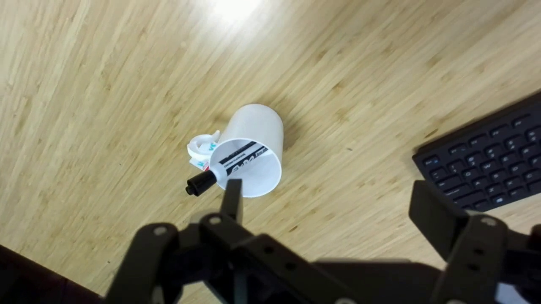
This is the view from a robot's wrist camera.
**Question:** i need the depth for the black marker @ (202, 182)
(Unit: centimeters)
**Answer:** Approx. 29.0 centimeters

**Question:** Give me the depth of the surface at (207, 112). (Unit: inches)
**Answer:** Approx. 14.6 inches

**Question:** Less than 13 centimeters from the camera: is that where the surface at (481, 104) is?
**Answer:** No

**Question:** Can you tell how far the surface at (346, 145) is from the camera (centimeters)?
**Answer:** Approx. 37.6 centimeters

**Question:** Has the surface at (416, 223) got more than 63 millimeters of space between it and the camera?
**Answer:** Yes

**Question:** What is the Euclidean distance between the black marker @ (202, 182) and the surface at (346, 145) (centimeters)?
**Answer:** Approx. 18.2 centimeters

